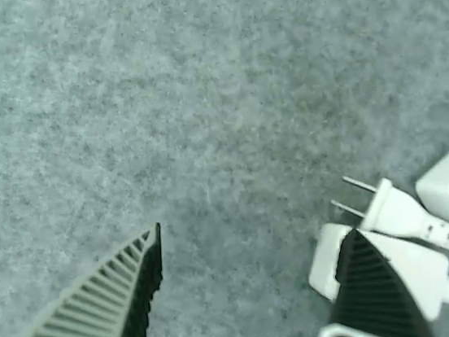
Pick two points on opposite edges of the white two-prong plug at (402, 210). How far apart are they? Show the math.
Real size ~ 1.8 cm
Endpoints: (395, 236), (407, 194)
Size in the image = sqrt((407 - 395)**2 + (236 - 194)**2) = 44 px
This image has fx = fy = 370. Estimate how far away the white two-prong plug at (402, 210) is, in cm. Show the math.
Depth = focal length * real size / size in the image = 370 * 1.8 / 44 = 15.1 cm
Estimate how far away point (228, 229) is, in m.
0.16
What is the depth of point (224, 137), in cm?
17.0
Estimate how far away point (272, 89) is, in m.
0.18
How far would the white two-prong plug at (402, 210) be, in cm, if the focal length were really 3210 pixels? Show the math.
Depth = focal length * real size / size in the image = 3210 * 1.8 / 44 = 131.3 cm
